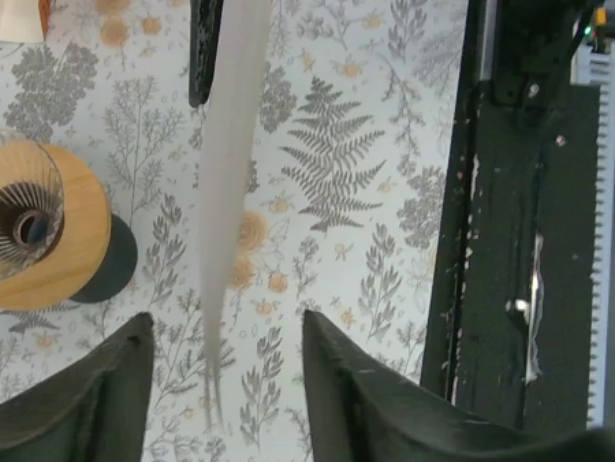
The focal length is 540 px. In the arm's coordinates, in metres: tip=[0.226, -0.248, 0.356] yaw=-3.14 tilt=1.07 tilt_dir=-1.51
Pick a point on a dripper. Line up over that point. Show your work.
Dripper: at (14, 222)
Spot straight below the gripper: (269, 353)
Error right in the image ≈ -0.179 m
Error up in the image ≈ 0.092 m
Image right, in the arm's axes = (cos(yaw), sin(yaw)) = (cos(-3.14), sin(-3.14)) = (-1.000, -0.002)
Image up, in the arm's axes = (-sin(yaw), cos(yaw)) = (0.002, -1.000)
Move = error right × image right + error up × image up = -0.179 × (-1.000, -0.002) + 0.092 × (0.002, -1.000) = (0.179, -0.092) m
Goal = tip + move = (0.226, -0.248) + (0.179, -0.092) = (0.405, -0.340) m
Length of the move = √(0.179² + (-0.092)²) = 0.201 m
Already lined up (within 0.02 m)? 0.201 ≥ 0.02, so no
